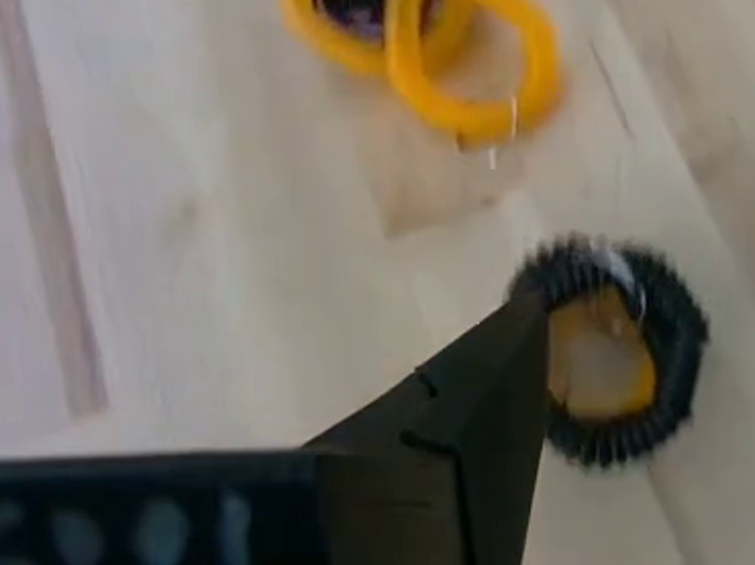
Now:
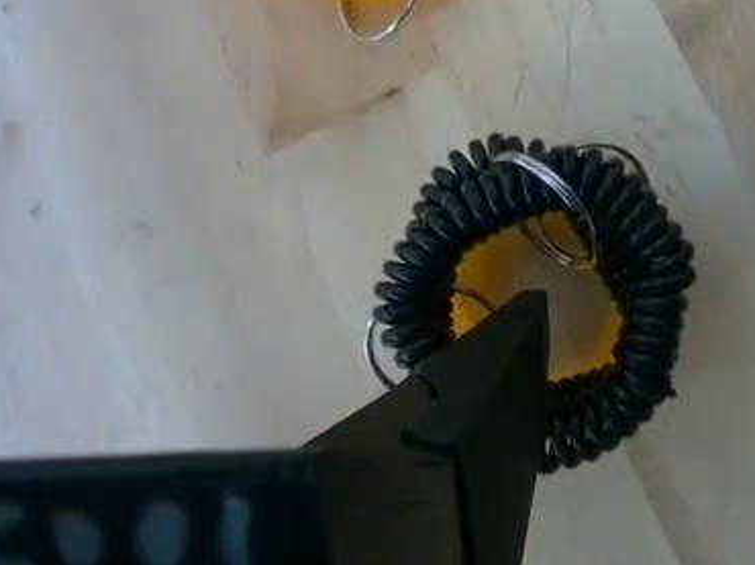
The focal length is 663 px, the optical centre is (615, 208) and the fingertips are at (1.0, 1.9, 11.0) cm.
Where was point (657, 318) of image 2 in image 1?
[682, 363]
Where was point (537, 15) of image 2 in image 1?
[596, 154]
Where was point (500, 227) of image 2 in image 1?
[569, 298]
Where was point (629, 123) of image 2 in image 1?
[659, 236]
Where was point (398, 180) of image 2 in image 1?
[489, 266]
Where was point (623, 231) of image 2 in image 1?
[659, 301]
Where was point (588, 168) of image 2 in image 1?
[635, 255]
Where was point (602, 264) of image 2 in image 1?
[643, 325]
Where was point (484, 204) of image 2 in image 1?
[558, 282]
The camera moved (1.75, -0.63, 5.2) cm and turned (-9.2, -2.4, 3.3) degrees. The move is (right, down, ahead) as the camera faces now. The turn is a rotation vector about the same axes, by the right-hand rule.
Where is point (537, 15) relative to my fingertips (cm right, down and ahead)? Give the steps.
Same point in image 1: (596, 154)
Lens distortion: small
With the camera's turn undone = (596, 154) rotated by (9.2, 2.4, -3.3) degrees = (617, 45)
Parallax in x = 617 - 537 = 80 px
Pixels from centre = 617 - 615 = 2 px
Depth = (focal length * move right - pixels from centre * move ahead) / parallax = (663 * 1.75 - 2 * 5.2) / 80 = (1160.25 - 10.4) / 80 = 1149.85 / 80 = 14.4 cm
Right of the camera = (x - centre x) * depth / focal length = (537 - 615) * 14.4 / 663 = -1.7 cm
Down from the camera = (y - centre y) * depth / focal length = (15 - 208) * 14.4 / 663 = -4.2 cm
From the fingertips = (right, down, depth) - fingertips = (-1.7, -4.2, 14.4) - (1.0, 1.9, 11.0) = (-2.7, -6.1, 3.4) cm
If I closed now, would that point be between the fingertips? no
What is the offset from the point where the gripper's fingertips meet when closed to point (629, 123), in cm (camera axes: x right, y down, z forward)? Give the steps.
Same point in image 1: (659, 236)
Lens distortion: small
With the camera's turn undone = (659, 236) rotated by (9.2, 2.4, -3.3) degrees = (686, 126)
Parallax in x = 686 - 629 = 57 px
Pixels from centre = 686 - 615 = 71 px
Depth = (focal length * move right - pixels from centre * move ahead) / parallax = (663 * 1.75 - 71 * 5.2) / 57 = (1160.25 - 369.2) / 57 = 791.05 / 57 = 13.9 cm
Right of the camera = (x - centre x) * depth / focal length = (629 - 615) * 13.9 / 663 = 0.3 cm
Down from the camera = (y - centre y) * depth / focal length = (123 - 208) * 13.9 / 663 = -1.8 cm
From the fingertips = (right, down, depth) - fingertips = (0.3, -1.8, 13.9) - (1.0, 1.9, 11.0) = (-0.7, -3.7, 2.9) cm
If I closed now, would that point be between the fingertips? no
